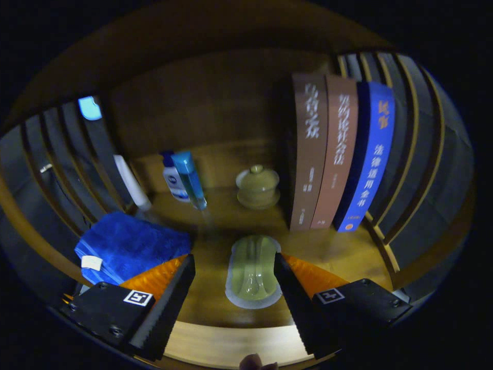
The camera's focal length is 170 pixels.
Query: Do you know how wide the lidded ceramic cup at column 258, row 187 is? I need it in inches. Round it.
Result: That'd be about 3 in.
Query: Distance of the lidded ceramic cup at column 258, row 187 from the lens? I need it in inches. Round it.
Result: 12 in.
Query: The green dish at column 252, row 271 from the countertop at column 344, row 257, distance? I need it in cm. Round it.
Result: I get 16 cm.
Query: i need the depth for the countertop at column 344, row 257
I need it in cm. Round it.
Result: 20 cm, roughly.
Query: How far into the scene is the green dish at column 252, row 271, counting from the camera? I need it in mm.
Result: It's about 166 mm away.
